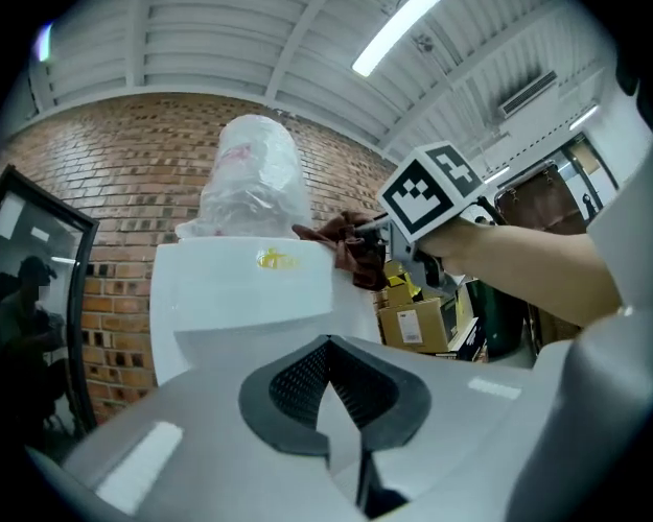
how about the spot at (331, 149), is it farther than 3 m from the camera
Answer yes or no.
no
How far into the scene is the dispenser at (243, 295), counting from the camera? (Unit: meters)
0.154 m
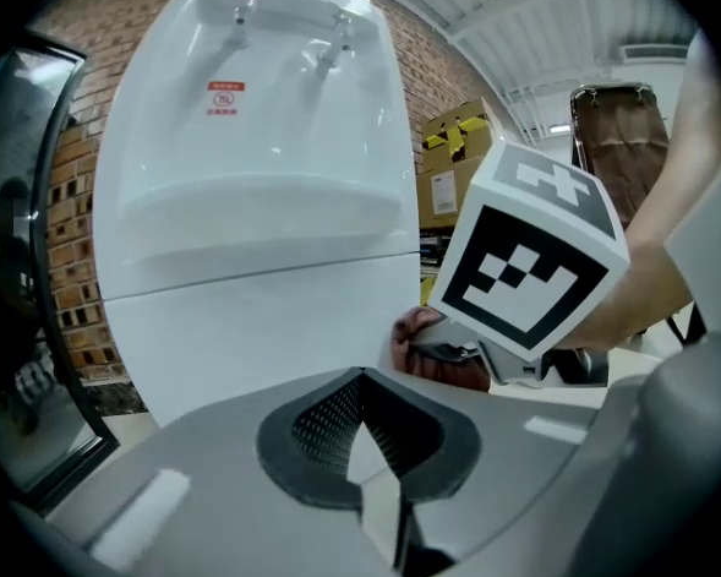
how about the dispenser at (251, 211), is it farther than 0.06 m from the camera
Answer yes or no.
yes
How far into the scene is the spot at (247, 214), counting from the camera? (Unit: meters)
0.101 m
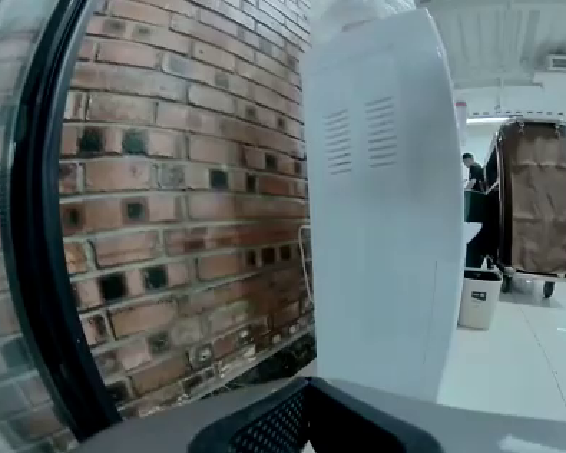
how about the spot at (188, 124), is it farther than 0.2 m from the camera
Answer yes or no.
yes
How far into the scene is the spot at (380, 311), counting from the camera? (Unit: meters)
0.335 m
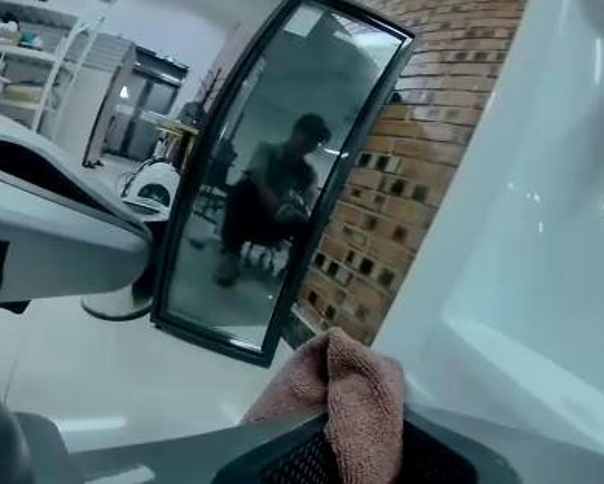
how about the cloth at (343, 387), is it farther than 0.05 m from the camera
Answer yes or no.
yes
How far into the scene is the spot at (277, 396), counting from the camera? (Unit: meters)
0.106 m
